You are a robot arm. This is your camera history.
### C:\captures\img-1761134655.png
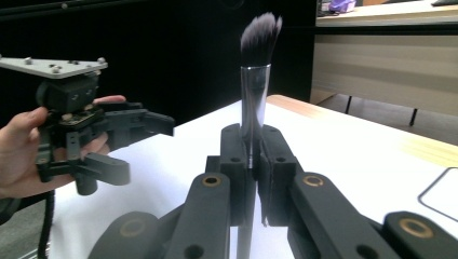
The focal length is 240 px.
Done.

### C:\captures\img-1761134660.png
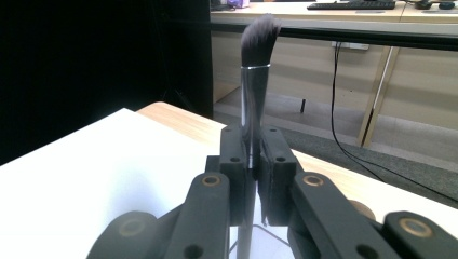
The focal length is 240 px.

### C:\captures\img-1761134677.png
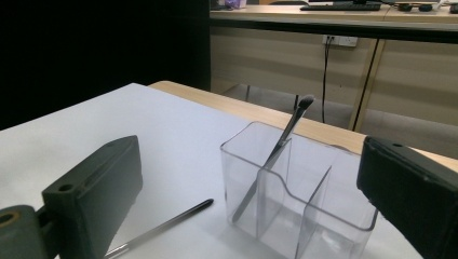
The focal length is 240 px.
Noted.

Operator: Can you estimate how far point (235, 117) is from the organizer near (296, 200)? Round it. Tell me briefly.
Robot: Estimated: 0.29 m.
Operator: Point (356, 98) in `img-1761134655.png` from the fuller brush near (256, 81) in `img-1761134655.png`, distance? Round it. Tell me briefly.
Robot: Best guess: 2.25 m.
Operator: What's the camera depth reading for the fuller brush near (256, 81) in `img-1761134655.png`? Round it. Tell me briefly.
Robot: 0.08 m, roughly.
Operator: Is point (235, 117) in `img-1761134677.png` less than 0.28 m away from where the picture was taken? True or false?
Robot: false
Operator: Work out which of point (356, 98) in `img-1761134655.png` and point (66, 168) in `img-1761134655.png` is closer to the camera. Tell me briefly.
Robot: Point (66, 168) in `img-1761134655.png`.
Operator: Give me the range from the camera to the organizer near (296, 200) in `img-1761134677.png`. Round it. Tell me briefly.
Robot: Roughly 0.18 m from the viewpoint.
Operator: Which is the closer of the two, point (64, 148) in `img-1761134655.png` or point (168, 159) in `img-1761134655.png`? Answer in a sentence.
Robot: The nearer one is point (64, 148) in `img-1761134655.png`.
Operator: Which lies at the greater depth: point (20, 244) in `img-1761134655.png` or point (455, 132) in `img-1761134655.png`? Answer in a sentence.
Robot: My answer is point (455, 132) in `img-1761134655.png`.
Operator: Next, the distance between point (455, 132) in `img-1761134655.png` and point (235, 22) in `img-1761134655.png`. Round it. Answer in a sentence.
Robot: The distance is about 1.48 m.
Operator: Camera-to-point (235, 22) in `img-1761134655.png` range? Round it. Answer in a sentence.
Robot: It's about 1.37 m away.
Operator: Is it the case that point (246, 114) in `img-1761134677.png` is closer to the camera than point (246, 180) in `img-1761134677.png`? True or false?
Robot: false
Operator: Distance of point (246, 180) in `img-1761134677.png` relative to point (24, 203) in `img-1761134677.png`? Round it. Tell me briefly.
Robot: About 0.29 m apart.
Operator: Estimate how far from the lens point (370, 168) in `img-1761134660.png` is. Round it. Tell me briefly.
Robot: Depth: 1.31 m.
